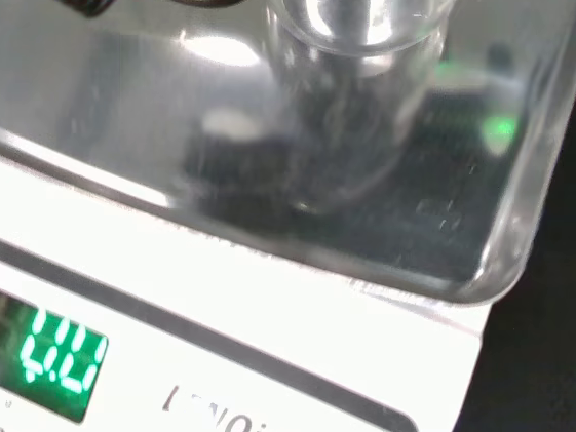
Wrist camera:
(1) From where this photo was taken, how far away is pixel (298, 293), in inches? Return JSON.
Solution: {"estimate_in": 6}
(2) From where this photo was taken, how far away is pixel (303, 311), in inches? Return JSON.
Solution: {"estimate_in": 6}
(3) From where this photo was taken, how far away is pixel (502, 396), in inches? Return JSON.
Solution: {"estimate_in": 8}
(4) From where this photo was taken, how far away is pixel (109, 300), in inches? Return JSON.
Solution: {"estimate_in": 6}
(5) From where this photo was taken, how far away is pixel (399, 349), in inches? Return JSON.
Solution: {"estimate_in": 6}
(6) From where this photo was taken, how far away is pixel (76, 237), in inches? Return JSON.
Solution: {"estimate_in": 7}
